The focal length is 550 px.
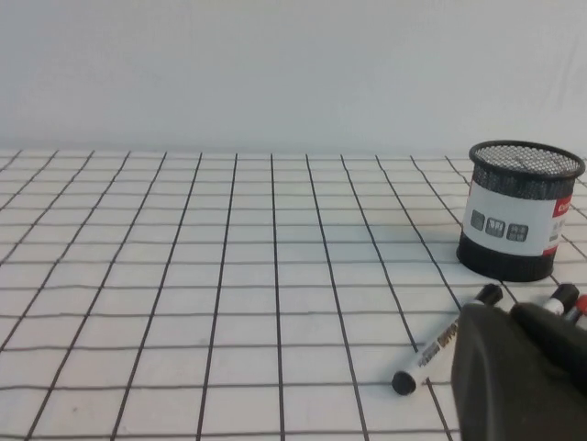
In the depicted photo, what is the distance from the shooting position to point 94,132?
764mm

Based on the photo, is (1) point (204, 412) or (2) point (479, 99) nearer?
(1) point (204, 412)

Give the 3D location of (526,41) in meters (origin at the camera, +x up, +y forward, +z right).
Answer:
(0.238, 0.717, 0.305)

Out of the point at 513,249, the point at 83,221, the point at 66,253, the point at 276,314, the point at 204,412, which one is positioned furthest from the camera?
the point at 83,221

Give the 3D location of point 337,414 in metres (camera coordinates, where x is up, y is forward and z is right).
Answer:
(-0.113, 0.338, 0.030)

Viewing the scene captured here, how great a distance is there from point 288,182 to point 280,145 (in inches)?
4.40

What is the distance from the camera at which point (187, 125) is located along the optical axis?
0.762 metres

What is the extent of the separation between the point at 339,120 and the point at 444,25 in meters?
0.175

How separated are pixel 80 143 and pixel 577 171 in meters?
0.614

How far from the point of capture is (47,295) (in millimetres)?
450

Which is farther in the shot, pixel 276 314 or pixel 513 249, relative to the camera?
pixel 513 249

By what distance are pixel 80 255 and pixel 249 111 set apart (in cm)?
33.6

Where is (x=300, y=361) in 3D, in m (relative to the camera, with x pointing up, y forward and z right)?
(-0.091, 0.380, 0.008)

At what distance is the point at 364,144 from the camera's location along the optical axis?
0.779 m

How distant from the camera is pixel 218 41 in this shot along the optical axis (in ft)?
2.328

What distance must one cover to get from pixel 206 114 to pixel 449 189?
33.4cm

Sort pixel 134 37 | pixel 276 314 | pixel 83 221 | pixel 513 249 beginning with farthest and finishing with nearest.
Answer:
pixel 134 37 > pixel 83 221 > pixel 513 249 > pixel 276 314

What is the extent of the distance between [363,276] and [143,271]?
192 millimetres

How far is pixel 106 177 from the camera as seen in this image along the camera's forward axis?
688 millimetres

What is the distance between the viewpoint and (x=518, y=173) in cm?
44.1

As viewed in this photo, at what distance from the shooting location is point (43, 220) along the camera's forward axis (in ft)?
1.891

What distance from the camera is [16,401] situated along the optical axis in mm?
344

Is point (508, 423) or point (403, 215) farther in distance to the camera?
point (403, 215)
